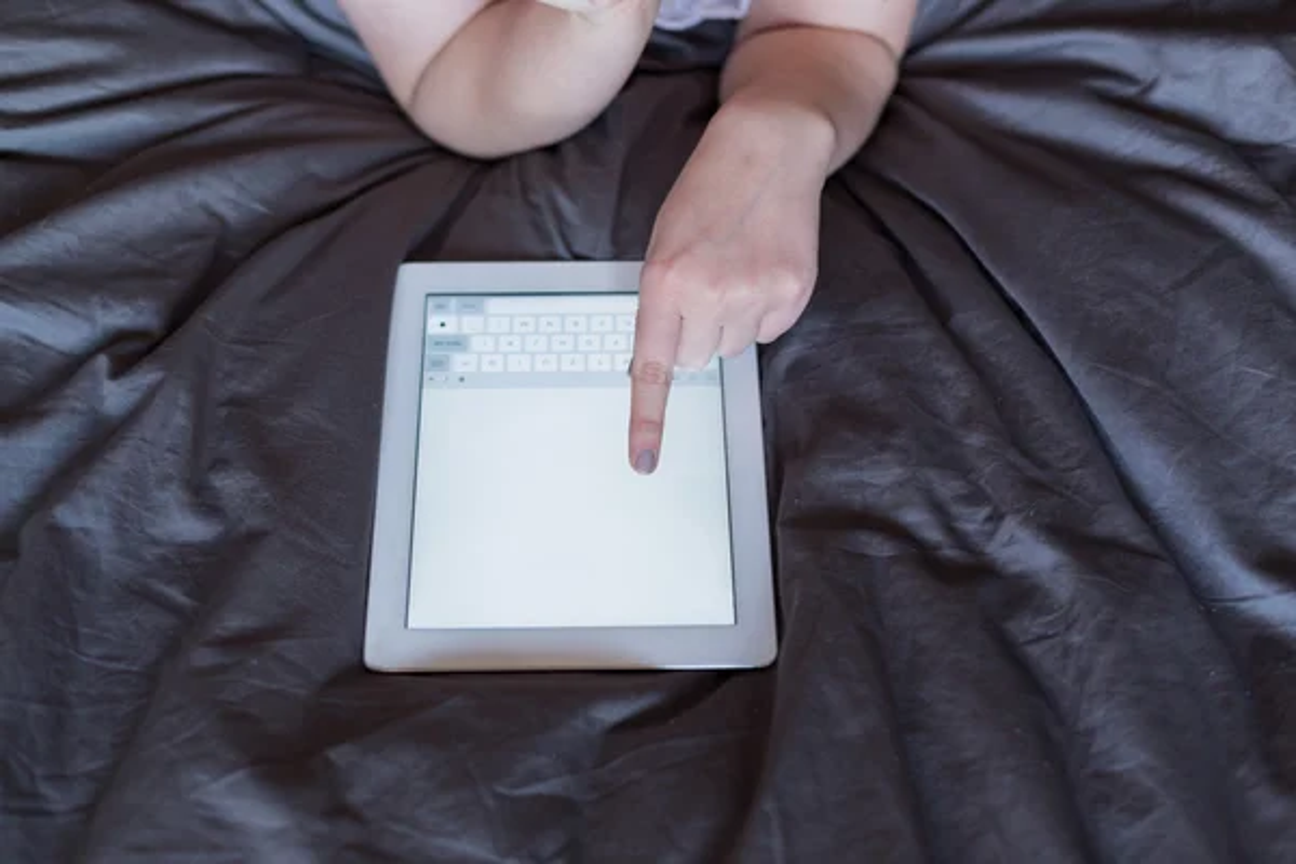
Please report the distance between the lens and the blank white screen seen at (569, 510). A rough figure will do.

Somewhere near 886 mm.

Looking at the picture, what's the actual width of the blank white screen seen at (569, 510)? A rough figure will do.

About 147 mm, judging by the image.

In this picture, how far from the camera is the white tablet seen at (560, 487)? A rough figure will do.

891 mm.

